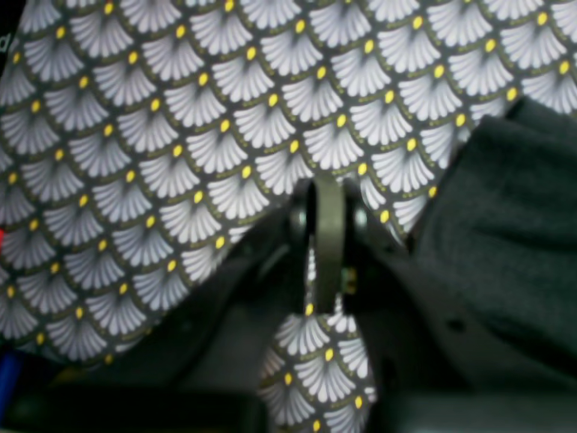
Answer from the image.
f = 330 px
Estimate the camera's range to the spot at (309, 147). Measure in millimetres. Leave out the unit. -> 170
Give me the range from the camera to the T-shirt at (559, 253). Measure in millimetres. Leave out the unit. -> 145
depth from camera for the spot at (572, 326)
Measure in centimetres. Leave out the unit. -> 14.2
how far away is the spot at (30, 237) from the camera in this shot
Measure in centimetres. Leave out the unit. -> 18.8
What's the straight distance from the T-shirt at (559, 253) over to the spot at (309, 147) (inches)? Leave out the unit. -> 5.3
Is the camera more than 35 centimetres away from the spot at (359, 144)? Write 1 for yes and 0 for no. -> 0
